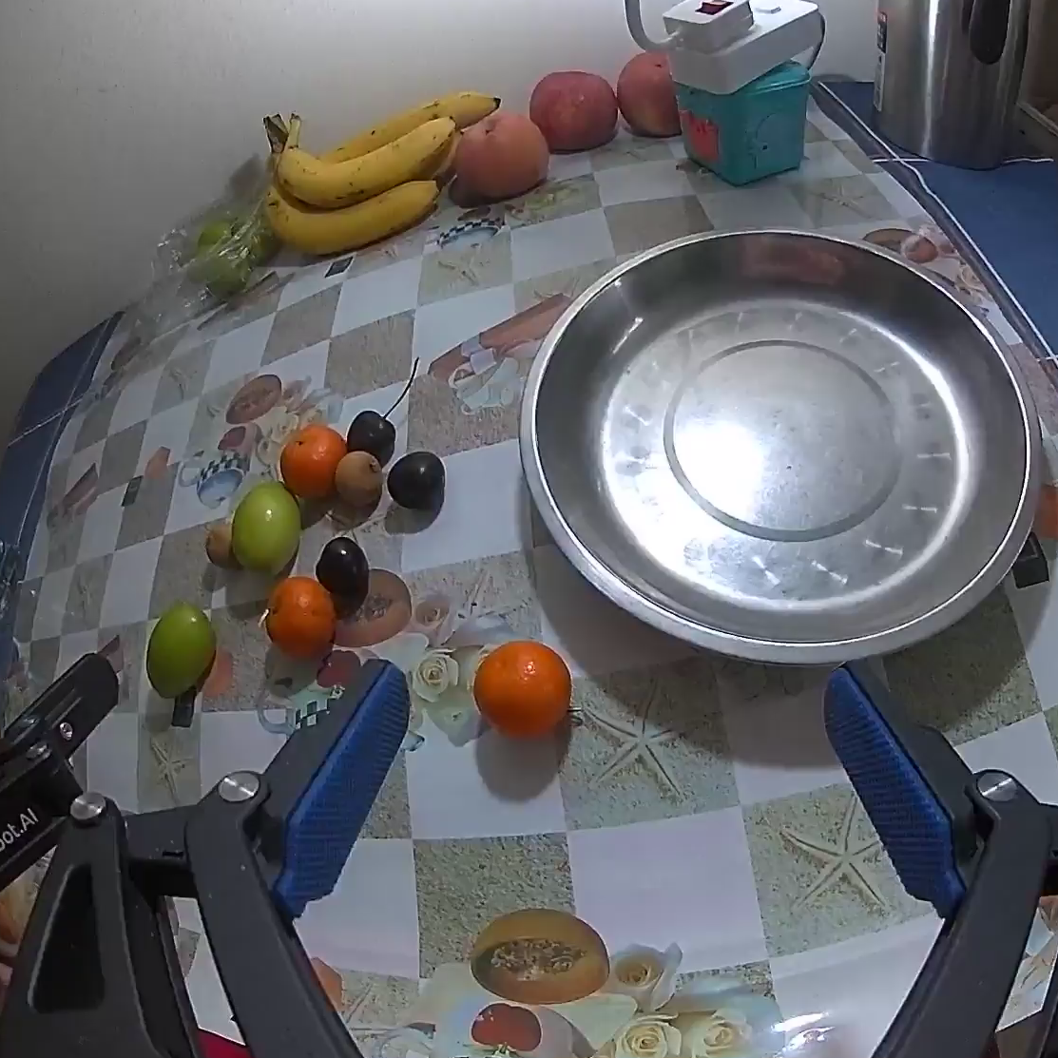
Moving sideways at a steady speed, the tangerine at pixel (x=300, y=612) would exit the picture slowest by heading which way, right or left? right
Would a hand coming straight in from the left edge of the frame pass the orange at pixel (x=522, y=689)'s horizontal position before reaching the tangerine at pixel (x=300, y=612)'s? no
